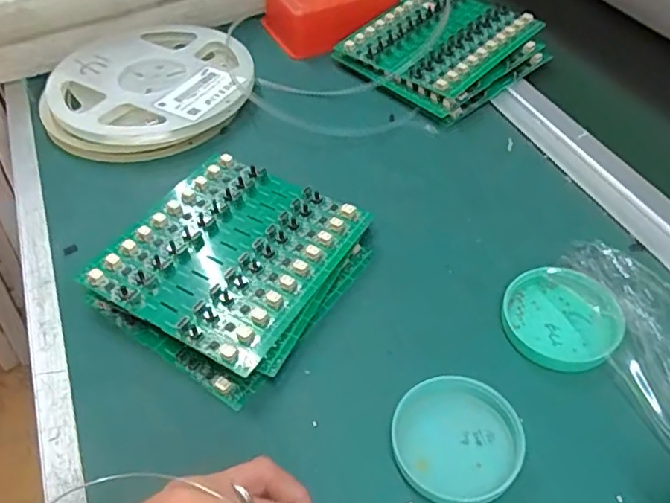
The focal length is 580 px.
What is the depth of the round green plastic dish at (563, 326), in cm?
34.4
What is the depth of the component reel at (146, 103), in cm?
51.3
